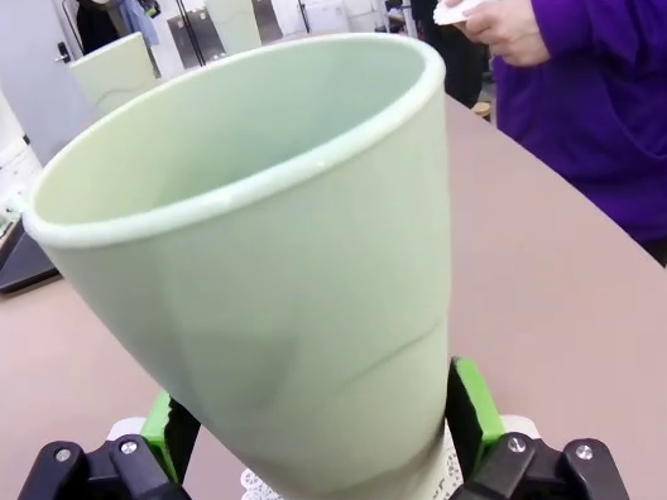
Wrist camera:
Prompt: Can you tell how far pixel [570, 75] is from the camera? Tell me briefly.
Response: Seen from the camera, pixel [570, 75] lies at a depth of 44.8 cm.

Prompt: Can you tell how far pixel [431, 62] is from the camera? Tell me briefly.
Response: Seen from the camera, pixel [431, 62] lies at a depth of 7.7 cm.

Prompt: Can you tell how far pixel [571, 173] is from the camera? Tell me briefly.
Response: Seen from the camera, pixel [571, 173] lies at a depth of 50.3 cm.

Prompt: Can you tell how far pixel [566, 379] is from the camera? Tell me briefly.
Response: Seen from the camera, pixel [566, 379] lies at a depth of 18.6 cm.

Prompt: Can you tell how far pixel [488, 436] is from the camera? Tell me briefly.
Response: Seen from the camera, pixel [488, 436] lies at a depth of 9.8 cm.

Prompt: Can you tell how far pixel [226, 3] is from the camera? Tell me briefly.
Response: Seen from the camera, pixel [226, 3] lies at a depth of 72.1 cm.

